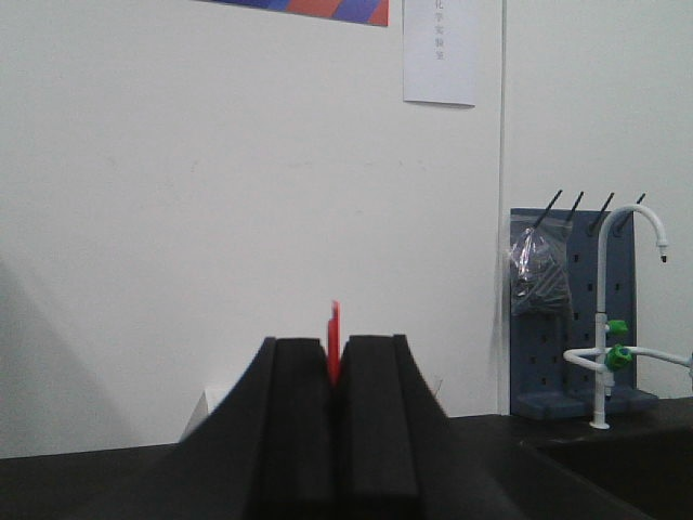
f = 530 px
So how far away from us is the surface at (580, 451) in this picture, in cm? roughly 116.2 cm
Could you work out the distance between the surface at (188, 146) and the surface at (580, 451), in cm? roughly 107.4 cm
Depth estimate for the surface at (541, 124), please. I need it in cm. roughly 143.7 cm
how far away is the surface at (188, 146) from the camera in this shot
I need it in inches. roughly 46.2 in
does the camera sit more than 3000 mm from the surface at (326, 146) no
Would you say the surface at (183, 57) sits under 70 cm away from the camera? no
